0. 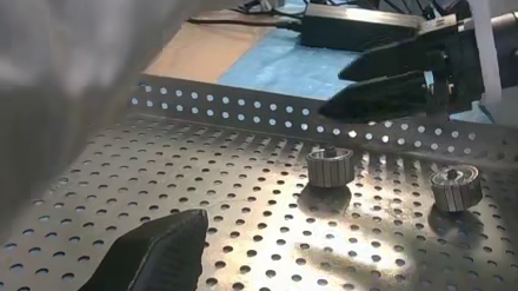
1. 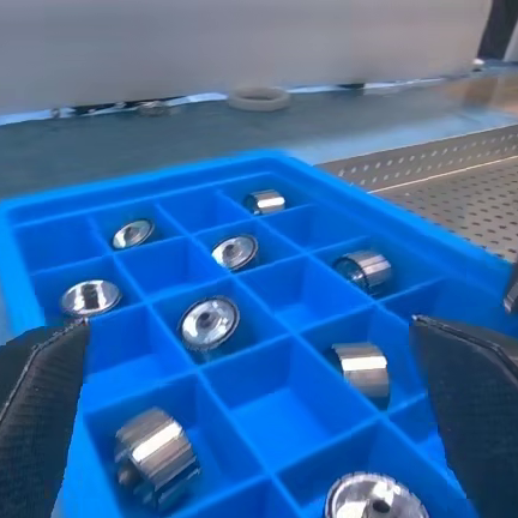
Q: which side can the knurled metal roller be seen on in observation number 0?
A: Right
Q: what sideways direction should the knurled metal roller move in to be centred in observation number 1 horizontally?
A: Right
